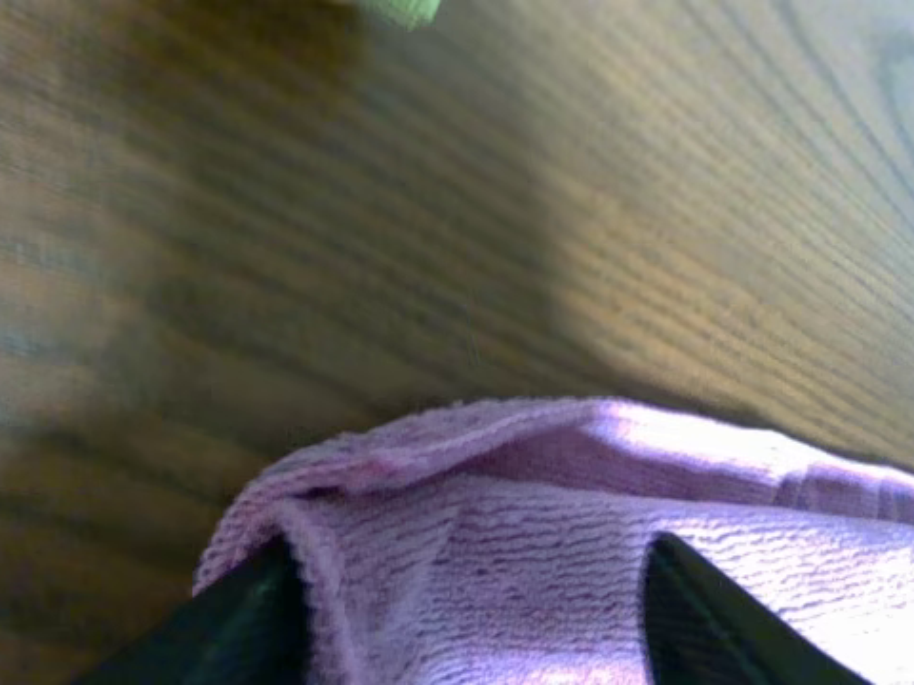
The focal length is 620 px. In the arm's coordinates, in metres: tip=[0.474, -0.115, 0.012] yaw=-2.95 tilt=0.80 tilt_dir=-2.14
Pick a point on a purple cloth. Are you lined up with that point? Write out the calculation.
Purple cloth: at (469, 520)
Where the gripper would land, going straight down: (441, 553)
Gap right in the picture ≈ 0.005 m
Gap up in the picture ≈ 0.005 m
Picture right, in the arm's axes = (cos(yaw), sin(yaw)) = (cos(-2.95), sin(-2.95)) = (-0.982, -0.190)
Picture up, in the arm's axes = (-sin(yaw), cos(yaw)) = (0.190, -0.982)
Move = gap right * picture right + gap up * picture up = 0.005 * (-0.982, -0.190) + 0.005 * (0.190, -0.982) = (-0.004, -0.006) m
Goal = tip + move = (0.474, -0.115) + (-0.004, -0.006) = (0.470, -0.121) m
Distance to move = sqrt((-0.004)^2 + (-0.006)^2) = 0.007 m
Lined up (within 0.02 m)? 0.007 < 0.02, so yes
